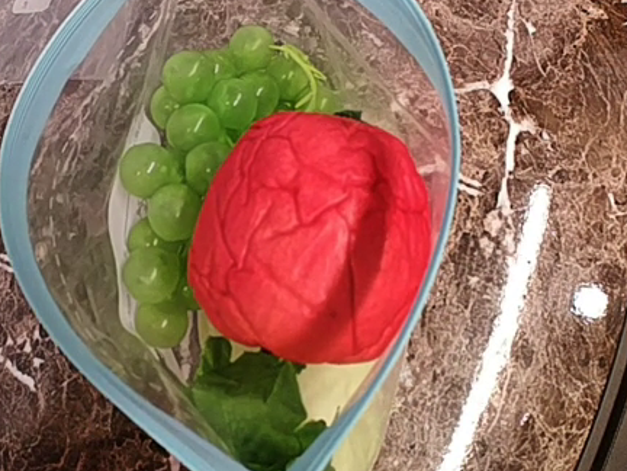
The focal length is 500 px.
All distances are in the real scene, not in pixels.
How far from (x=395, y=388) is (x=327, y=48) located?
19.6 cm

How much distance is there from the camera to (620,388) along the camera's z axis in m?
0.240

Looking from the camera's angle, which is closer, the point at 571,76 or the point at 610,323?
the point at 610,323

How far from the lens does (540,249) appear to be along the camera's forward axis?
258 mm

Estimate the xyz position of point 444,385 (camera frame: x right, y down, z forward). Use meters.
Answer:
(0.069, 0.076, 0.243)

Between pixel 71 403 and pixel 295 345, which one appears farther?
pixel 71 403

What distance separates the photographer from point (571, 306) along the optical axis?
251 millimetres

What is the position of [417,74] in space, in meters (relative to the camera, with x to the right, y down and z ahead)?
(0.062, -0.093, 0.277)

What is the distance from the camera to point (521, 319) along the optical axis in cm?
25.0

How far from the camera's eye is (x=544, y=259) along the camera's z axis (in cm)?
25.7

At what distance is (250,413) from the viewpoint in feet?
0.397

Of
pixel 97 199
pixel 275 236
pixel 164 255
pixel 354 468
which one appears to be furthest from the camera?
pixel 97 199

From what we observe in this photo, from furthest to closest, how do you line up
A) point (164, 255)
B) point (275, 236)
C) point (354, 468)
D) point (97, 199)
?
point (97, 199) > point (354, 468) > point (164, 255) > point (275, 236)

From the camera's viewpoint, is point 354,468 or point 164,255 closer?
point 164,255

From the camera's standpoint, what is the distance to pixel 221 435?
123mm

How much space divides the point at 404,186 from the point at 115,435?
213 millimetres

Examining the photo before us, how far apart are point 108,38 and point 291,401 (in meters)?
0.274

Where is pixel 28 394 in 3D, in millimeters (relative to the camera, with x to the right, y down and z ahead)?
(-161, 92, 242)

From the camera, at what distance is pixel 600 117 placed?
0.276 m

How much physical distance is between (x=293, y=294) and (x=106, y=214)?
0.198m

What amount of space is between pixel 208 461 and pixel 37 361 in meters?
0.218

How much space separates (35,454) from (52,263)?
0.370 feet

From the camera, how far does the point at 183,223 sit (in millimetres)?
148
